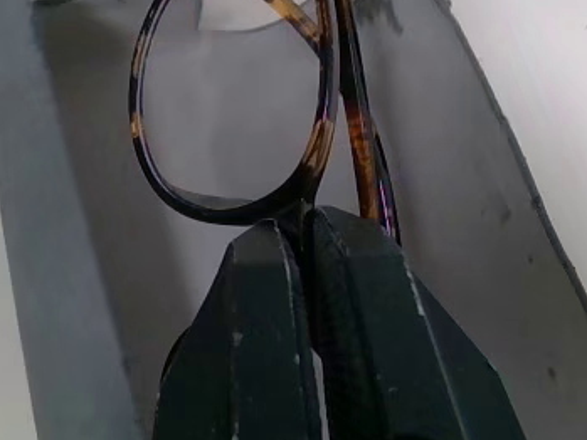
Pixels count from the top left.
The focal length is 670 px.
<question>the depth at pixel x=179, y=419 (cm)?</question>
<answer>6.2</answer>
<question>I'd like the distance from the camera to pixel x=274, y=240. (in cm)</question>
<answer>8.5</answer>
<question>In this image, which is closer: pixel x=389, y=355 or pixel x=317, y=146?</question>
<answer>pixel x=389, y=355</answer>
<question>what is the distance from camera to pixel x=239, y=57 minus the distance to pixel x=207, y=314
(in cm)</question>
<answer>10.0</answer>
<question>Can you measure pixel x=317, y=146 to pixel x=239, y=57 (cm)?</question>
<answer>7.5</answer>
<question>Checking: how far is pixel x=350, y=235 from my camera right now (cm)?</question>
<answer>8.3</answer>
